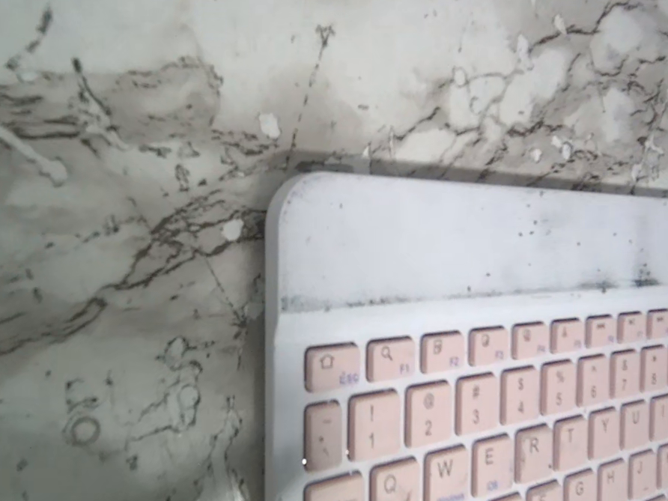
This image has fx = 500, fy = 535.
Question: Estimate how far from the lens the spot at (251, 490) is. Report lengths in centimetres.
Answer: 11.0 cm.

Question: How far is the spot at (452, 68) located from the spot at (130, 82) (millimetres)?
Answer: 83 mm.

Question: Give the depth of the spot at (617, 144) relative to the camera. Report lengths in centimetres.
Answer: 17.3 cm.

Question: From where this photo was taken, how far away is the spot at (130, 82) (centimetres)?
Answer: 9.3 cm.

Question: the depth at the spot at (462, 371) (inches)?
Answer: 5.3 in.

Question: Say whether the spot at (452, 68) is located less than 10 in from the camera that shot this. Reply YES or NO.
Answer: YES.

